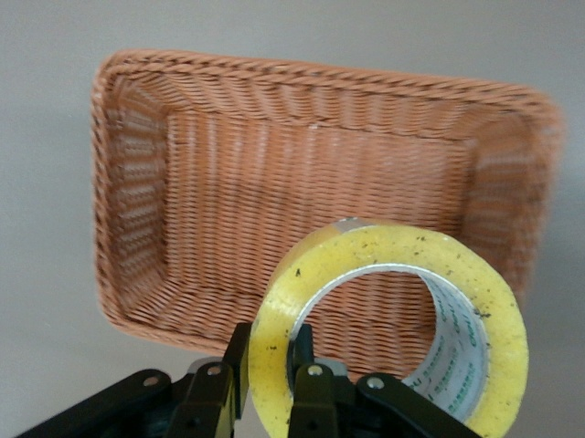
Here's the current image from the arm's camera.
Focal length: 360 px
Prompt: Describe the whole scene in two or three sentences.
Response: A black gripper holds a roll of yellowish tape by its ring, over the lower right part of a woven, reddish-brown rectangular basket. The basket is otherwise empty as far as can be seen, and it rests on a plain grey surface.

Prompt: Find which of the basket at column 320, row 72 and the spot at pixel column 362, row 338 lies farther from the camera.
Response: the spot at pixel column 362, row 338

Prompt: What's the as-the-crow-flies distance from the basket at column 320, row 72 to the spot at pixel column 293, row 375?
Response: 20.3cm

Prompt: Estimate how far from the lens the tape at column 490, row 306 is.
Response: 13.1cm

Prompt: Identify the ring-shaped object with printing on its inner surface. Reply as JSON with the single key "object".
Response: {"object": "roll of tape"}

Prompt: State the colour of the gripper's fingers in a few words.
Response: Black

Prompt: quick check: the spot at pixel column 7, row 298 or the spot at pixel column 164, row 424 closer to cam?
Response: the spot at pixel column 164, row 424

